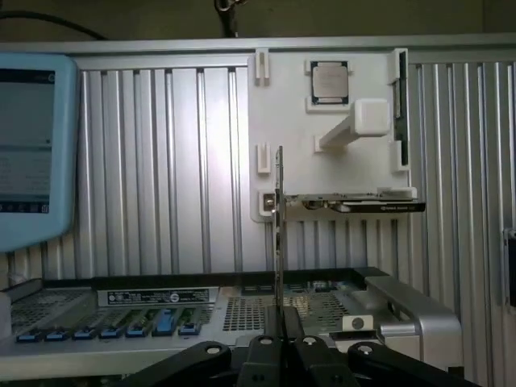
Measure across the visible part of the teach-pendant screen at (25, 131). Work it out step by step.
True size ≈ 16.3 cm
Edge pixels: (24, 212), (27, 70)
Size in the image = √((27 - 24)² + (212 - 70)²) = 142 px
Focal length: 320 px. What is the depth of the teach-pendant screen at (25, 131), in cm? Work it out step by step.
Distance from the camera = focal length × true size / size in the image = 320 × 16.3 / 142 = 36.7 cm
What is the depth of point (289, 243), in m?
0.400
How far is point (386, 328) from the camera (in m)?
0.238
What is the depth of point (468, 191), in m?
0.405
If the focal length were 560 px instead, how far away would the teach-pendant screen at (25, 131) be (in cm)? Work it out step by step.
Distance from the camera = focal length × true size / size in the image = 560 × 16.3 / 142 = 64.3 cm
